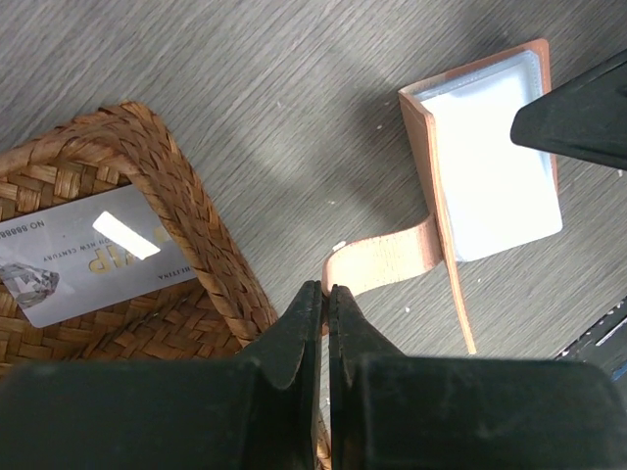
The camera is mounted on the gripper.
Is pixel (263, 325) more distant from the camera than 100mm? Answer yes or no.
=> yes
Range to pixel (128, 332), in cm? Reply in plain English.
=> From where the picture was taken, pixel (128, 332) is about 21.1cm away.
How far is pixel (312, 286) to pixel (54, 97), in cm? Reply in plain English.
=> Pixel (54, 97) lies at a distance from pixel (312, 286) of about 13.4cm.
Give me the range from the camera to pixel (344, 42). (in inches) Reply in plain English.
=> From where the picture was taken, pixel (344, 42) is about 7.6in away.
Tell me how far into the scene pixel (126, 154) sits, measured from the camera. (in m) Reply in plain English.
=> From the viewpoint of this photo, pixel (126, 154) is 0.118m away.
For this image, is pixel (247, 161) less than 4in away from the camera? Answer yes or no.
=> no
